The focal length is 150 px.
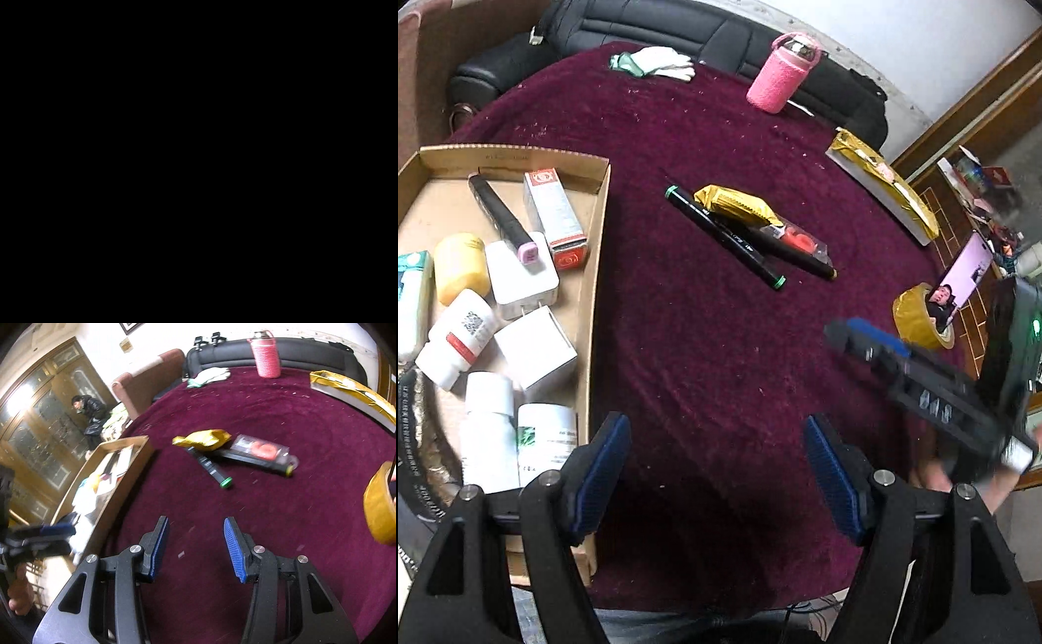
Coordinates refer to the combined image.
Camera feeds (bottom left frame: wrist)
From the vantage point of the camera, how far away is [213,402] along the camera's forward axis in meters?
0.363

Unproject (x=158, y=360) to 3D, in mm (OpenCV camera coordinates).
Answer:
(-397, -1292, 1160)

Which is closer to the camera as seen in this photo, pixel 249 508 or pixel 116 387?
pixel 249 508

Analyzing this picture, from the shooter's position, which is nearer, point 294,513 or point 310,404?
point 294,513

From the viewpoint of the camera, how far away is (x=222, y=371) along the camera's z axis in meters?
0.465

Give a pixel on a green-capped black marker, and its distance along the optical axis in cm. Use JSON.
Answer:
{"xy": [210, 468], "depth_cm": 21.9}

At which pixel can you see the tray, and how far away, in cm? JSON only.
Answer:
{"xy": [119, 501], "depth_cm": 24.1}

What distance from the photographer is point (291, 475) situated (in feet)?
0.589

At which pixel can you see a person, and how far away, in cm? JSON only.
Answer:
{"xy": [87, 410], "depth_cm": 169.9}

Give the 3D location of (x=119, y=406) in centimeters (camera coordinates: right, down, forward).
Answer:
(-118.0, -120.6, 191.2)

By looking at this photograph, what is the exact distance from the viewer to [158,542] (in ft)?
0.277

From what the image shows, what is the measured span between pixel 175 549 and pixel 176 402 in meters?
0.443

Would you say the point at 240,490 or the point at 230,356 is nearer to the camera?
the point at 240,490

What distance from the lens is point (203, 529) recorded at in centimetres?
18.2

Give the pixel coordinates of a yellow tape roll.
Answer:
(378,506)

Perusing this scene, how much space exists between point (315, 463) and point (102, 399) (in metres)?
3.517

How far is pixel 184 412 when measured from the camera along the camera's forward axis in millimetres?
383

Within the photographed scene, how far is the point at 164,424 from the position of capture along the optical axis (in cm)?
38.2

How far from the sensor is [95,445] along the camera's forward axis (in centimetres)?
205.7

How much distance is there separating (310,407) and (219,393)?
0.852 feet

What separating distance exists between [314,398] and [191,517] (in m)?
0.402

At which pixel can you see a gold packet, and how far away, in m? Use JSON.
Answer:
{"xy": [203, 438], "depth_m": 0.200}
